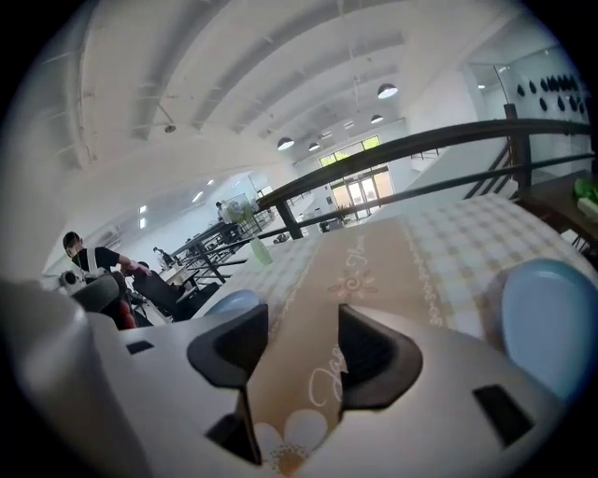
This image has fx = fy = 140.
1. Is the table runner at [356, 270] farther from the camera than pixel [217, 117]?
No
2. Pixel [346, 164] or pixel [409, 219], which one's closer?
pixel [409, 219]
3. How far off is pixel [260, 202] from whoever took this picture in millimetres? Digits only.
807
